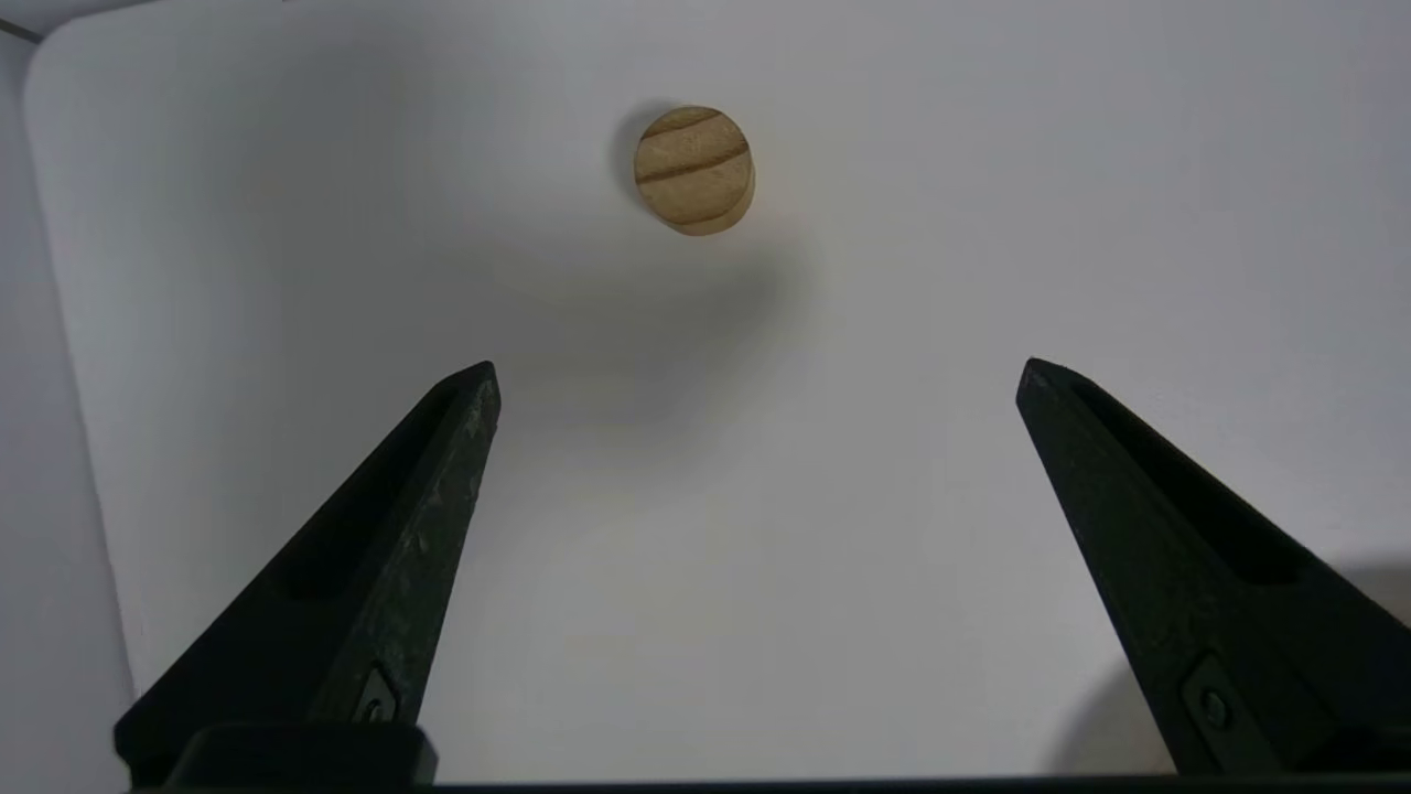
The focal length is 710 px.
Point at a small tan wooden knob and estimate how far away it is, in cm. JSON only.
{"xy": [692, 163], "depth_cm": 19.2}
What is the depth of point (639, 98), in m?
0.21
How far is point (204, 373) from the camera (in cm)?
24.2
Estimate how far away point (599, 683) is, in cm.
22.9
